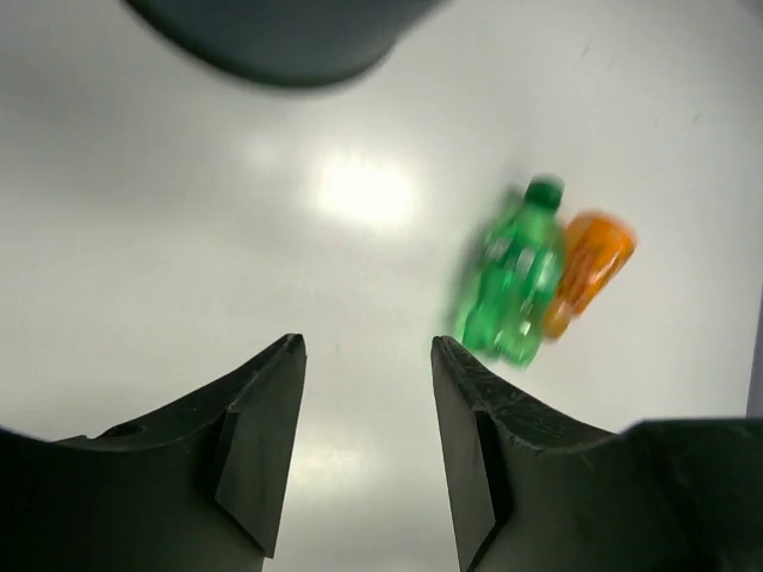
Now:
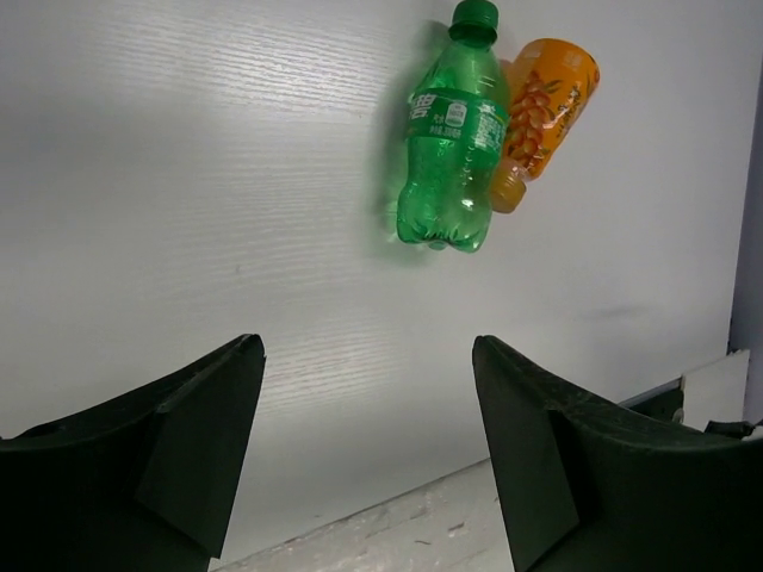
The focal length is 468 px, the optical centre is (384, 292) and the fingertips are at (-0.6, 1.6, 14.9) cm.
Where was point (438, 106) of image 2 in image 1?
[511, 250]
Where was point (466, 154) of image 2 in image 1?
[531, 289]
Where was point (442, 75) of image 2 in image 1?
[517, 228]
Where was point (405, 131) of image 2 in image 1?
[480, 263]
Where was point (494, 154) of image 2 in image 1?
[549, 292]
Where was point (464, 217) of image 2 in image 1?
[518, 338]
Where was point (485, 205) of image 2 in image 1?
[538, 331]
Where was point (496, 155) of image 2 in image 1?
[551, 293]
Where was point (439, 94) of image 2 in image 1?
[513, 242]
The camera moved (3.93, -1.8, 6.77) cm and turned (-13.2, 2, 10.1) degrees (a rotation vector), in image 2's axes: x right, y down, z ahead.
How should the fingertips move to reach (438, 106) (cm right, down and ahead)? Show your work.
In image 1: (511, 250)
Lens distortion: small
Corrected for the turn = (511, 250) rotated by (13.2, -2, -10.1) degrees = (481, 117)
Disparity in x = 481 − 438 = 43 px
Pixels from centre = 481 − 384 = 97 px
Depth = (focal length × move right − pixels from centre × move ahead) / disparity = (468 × 3.93 − 97 × 6.77) / 43 = (1839.24 − 656.69) / 43 = 1182.55 / 43 = 27.5 cm
Right of the camera = (x − centre x) × depth / focal length = (438 − 384) × 27.5 / 468 = 3.2 cm
Down from the camera = (y − centre y) × depth / focal length = (106 − 292) × 27.5 / 468 = -10.9 cm
From the fingertips = (right, down, depth) − fingertips = (3.2, -10.9, 27.5) − (-0.6, 1.6, 14.9) = (3.8, -12.5, 12.6) cm
Between the fingers? no
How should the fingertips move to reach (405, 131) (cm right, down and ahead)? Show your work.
In image 1: (480, 263)
Lens distortion: small
Corrected for the turn = (480, 263) rotated by (13.2, -2, -10.1) degrees = (451, 136)
Disparity in x = 451 − 405 = 46 px
Pixels from centre = 451 − 384 = 67 px
Depth = (focal length × move right − pixels from centre × move ahead) / disparity = (468 × 3.93 − 67 × 6.77) / 46 = (1839.24 − 453.59) / 46 = 1385.65 / 46 = 30.1 cm
Right of the camera = (x − centre x) × depth / focal length = (405 − 384) × 30.1 / 468 = 1.4 cm
Down from the camera = (y − centre y) × depth / focal length = (131 − 292) × 30.1 / 468 = -10.4 cm
From the fingertips = (right, down, depth) − fingertips = (1.4, -10.4, 30.1) − (-0.6, 1.6, 14.9) = (2.0, -12.0, 15.2) cm
Between the fingers? no
